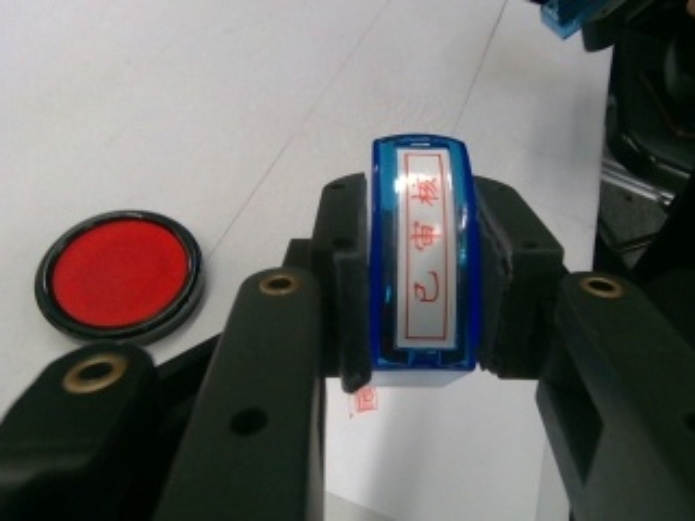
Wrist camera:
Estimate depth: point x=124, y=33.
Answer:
32.5 cm
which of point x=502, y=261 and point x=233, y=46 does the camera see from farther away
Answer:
Point x=233, y=46
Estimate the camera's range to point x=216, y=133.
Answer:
28.9 cm
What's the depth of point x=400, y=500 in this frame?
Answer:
19.3 cm
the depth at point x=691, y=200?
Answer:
36.3 cm
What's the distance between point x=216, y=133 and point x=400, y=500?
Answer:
22.4 cm
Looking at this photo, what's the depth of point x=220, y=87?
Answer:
31.1 cm
